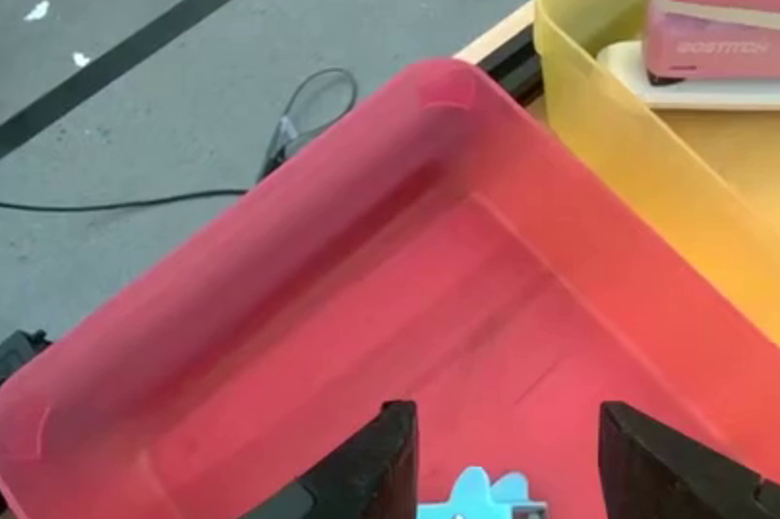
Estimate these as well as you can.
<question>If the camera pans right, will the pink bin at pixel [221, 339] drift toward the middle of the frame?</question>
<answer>no</answer>
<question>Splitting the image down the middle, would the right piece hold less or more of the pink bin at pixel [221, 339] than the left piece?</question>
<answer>less</answer>
